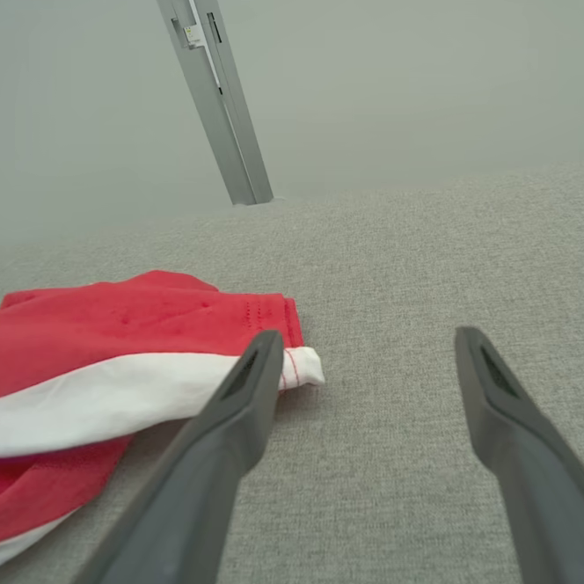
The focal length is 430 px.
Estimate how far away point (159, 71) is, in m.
0.60
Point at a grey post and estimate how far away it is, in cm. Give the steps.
Location: (216, 98)
Endpoints: (194, 103), (241, 86)
Apparent size = sqrt((241 - 194)**2 + (103 - 86)**2) = 50 px
Actual size ~ 7.4 cm
Depth = focal length * actual size / apparent size = 430 * 7.4 / 50 = 63.6 cm
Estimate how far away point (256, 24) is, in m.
0.55
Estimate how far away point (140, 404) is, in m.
0.16
